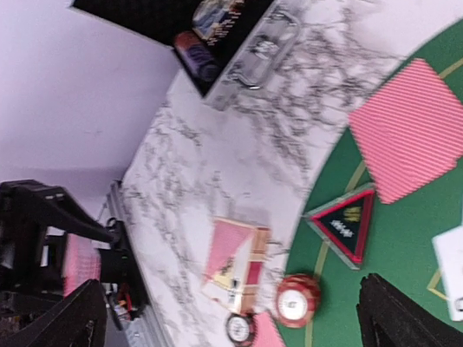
To bring the tool in line with the red-and-white chip at (298,295), nudge it right.
The distance between the camera and the red-and-white chip at (298,295) comes out to 22 centimeters.
